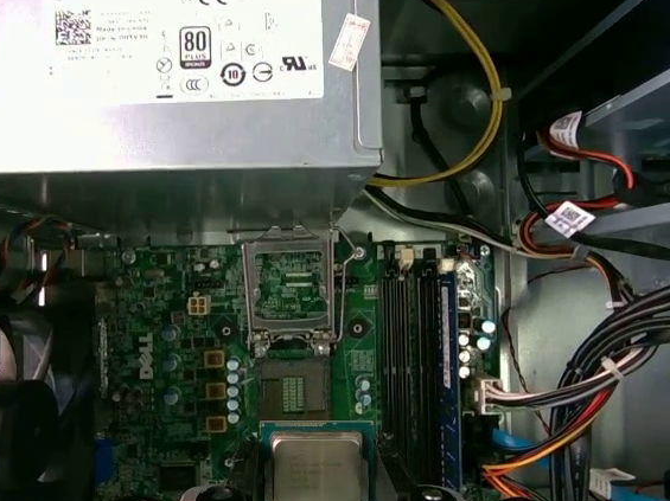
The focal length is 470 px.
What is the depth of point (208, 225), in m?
0.252
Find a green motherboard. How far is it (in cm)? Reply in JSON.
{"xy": [166, 340], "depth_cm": 26.3}
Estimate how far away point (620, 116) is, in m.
0.203
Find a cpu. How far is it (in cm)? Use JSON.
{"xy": [317, 479], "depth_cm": 14.9}
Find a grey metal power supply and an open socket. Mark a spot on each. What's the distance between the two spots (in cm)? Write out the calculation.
Grey metal power supply: pixel (148, 81), depth: about 13.0 cm
Open socket: pixel (293, 392), depth: about 26.7 cm
Offset across the image: about 12.8 cm
Depth offset = 26.7 - 13.0 = 13.7 cm
Straight-line distance = sqrt(offset across the image^2 + depth offset^2) = sqrt(12.8^2 + 13.7^2) = 18.7 cm
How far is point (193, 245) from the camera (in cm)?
27.2
